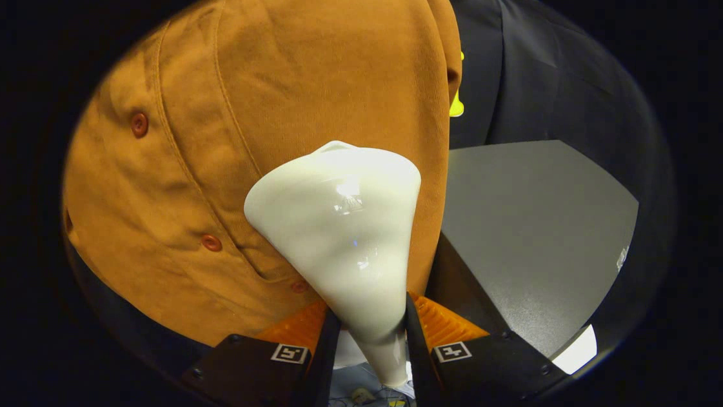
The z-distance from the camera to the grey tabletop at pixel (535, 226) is 168 millimetres.
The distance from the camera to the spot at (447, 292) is 189 millimetres.
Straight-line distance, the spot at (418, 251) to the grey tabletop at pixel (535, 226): 140 millimetres.
